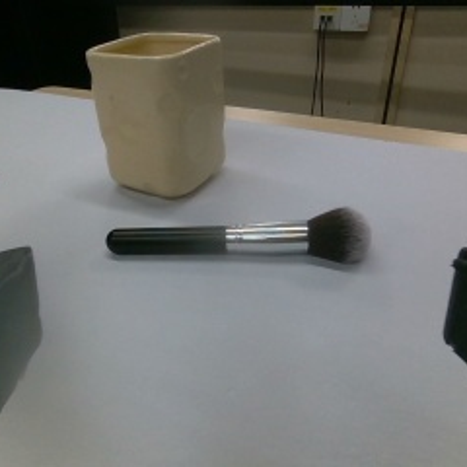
[request] Ignoring the half of the frame that the cup is missing from, which half remains to look at, left or right?
[reply] left
[request] Suppose the planner flips the frame vertically. Which side, left or right, holds the cup?
[reply] left
